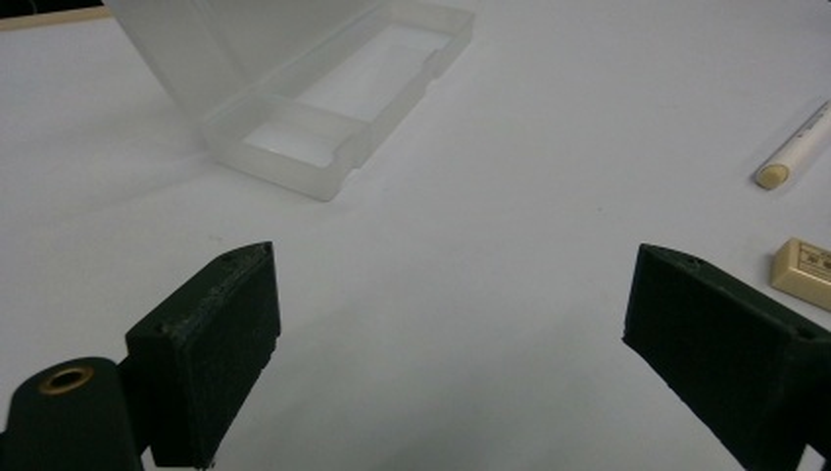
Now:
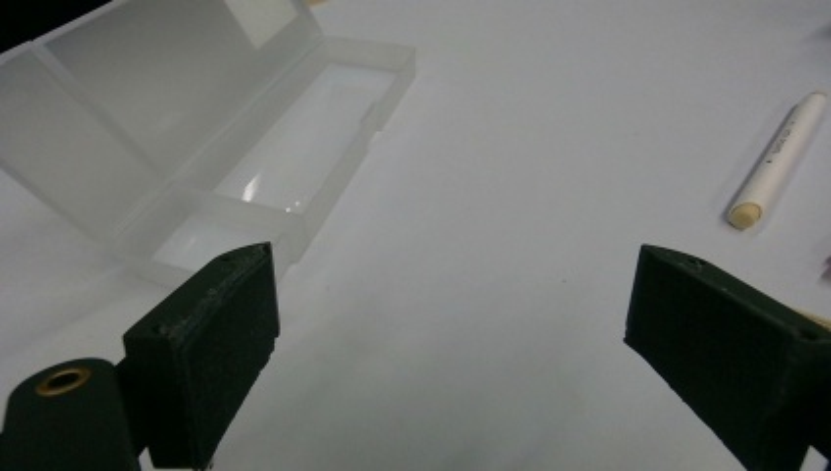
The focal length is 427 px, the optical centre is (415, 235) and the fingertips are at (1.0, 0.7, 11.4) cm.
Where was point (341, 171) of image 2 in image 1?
[405, 99]
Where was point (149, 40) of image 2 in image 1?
out of view
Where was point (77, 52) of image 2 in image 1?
out of view
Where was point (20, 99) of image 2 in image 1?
out of view
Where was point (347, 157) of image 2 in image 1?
[411, 89]
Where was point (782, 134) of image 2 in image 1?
[817, 116]
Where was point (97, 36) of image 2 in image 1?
out of view
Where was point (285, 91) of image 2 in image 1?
[354, 36]
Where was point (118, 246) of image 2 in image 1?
[208, 129]
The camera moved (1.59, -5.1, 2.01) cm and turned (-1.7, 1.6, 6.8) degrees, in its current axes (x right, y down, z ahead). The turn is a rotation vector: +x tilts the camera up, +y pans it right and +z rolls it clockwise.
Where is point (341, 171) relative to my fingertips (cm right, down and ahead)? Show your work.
Match in image 1: (405, 99)
Lens distortion: small
Without the rotation = (405, 99) rotated by (1.7, -1.6, -6.8) degrees = (376, 88)
Parallax in y = 88 - 171 = -83 px
Pixels from centre = 88 - 235 = -147 px
Depth = (focal length · move down - pixels from centre · move ahead) / parallax = (427 · (-5.1) - (-147) · 2.01) / (-83) = (-2177.7 - (-295.47)) / (-83) = -1882.23 / (-83) = 22.7 cm
Right of the camera = (x - centre x) · depth / focal length = (341 - 415) · 22.7 / 427 = -3.9 cm
Down from the camera = (y - centre y) · depth / focal length = (171 - 235) · 22.7 / 427 = -3.4 cm
Offset = (right, down, depth) - fingertips = (-3.9, -3.4, 22.7) - (1.0, 0.7, 11.4) = (-4.9, -4.1, 11.3) cm
Between the fingers? no
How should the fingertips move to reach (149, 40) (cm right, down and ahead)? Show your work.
Match in image 1: out of view, so can't triangulate
Estimated depth ≈ 20.5 cm
Right of the camera ≈ -12.9 cm
Down from the camera ≈ -9.5 cm
Offset = (right, down, depth) - fingertips = (-12.9, -9.5, 20.5) - (1.0, 0.7, 11.4) = (-13.9, -10.2, 9.1) cm
Between the fingers? no
